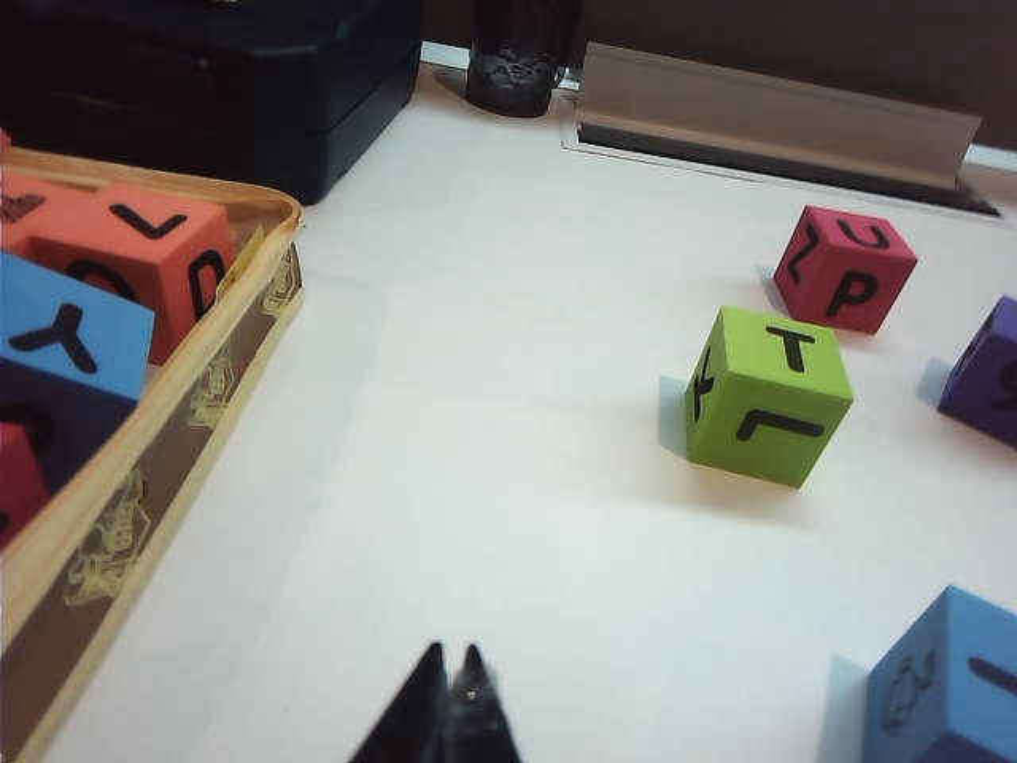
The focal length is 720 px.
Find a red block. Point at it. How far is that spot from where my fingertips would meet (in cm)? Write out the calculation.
Where the fingertips would meet: pixel (451, 672), depth ≈ 9.5 cm
Red block: pixel (844, 267), depth ≈ 40.0 cm
Ahead = object depth - fingertip depth = 40.0 - 9.5 = 30.5 cm
Right of the fingertips ≈ 18.7 cm
Down from the fingertips ≈ -10.2 cm
Straight-line distance = √(ahead² + right² + down²) = √(30.5² + 18.7² + (-10.2)²) = 37.2 cm
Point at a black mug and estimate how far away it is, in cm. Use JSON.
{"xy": [518, 56], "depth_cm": 59.3}
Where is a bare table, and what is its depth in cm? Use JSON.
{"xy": [475, 476], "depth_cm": 28.3}
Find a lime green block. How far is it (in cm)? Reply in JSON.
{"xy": [768, 396], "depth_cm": 28.4}
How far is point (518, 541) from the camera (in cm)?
26.1
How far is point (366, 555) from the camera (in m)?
0.25
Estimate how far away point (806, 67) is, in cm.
66.5
